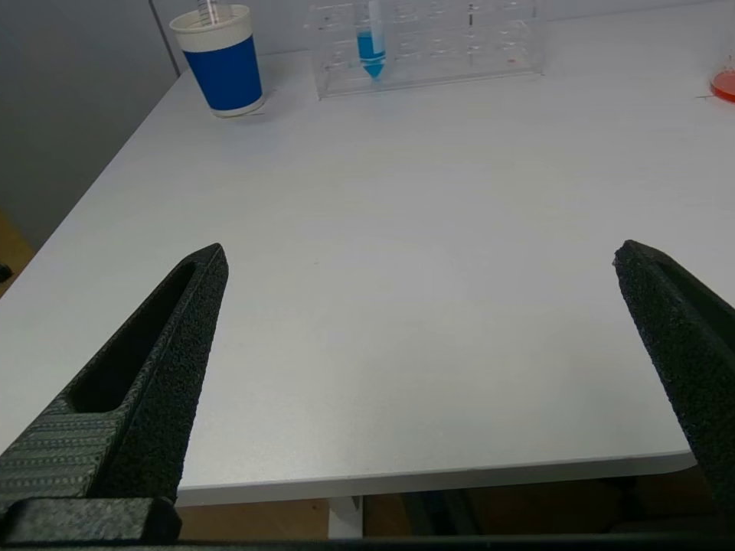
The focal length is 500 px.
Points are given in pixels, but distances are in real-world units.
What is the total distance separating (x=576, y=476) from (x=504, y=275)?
0.121m

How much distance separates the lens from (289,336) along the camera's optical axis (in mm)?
284

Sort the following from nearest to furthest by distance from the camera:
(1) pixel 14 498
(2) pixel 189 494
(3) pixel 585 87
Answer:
(1) pixel 14 498
(2) pixel 189 494
(3) pixel 585 87

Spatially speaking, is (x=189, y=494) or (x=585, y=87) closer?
(x=189, y=494)

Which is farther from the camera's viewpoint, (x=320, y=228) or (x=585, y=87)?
(x=585, y=87)

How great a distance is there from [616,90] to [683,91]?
0.056 m

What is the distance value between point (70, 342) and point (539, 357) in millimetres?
274

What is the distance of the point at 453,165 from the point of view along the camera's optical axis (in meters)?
0.390

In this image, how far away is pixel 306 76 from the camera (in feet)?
1.937

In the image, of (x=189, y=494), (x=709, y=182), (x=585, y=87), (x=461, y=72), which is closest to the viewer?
(x=189, y=494)

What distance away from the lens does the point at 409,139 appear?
17.04 inches

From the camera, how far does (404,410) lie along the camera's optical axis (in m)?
0.238

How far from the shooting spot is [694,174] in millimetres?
335

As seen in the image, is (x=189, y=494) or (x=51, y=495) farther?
(x=189, y=494)

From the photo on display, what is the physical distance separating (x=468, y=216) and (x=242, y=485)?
21.8cm

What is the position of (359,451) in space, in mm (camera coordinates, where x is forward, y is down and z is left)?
(226, 80, 3)

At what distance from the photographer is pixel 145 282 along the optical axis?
341 mm

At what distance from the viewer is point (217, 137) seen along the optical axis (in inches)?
19.36

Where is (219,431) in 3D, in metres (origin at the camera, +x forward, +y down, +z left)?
(0.245, 0.077, 0.072)

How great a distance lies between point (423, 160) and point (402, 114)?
0.302 ft

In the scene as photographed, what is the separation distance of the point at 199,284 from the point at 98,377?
0.093 ft

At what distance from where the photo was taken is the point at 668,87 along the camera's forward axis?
1.431ft

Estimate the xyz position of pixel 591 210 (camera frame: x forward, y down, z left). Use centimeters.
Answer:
(32.4, -4.4, -15.1)
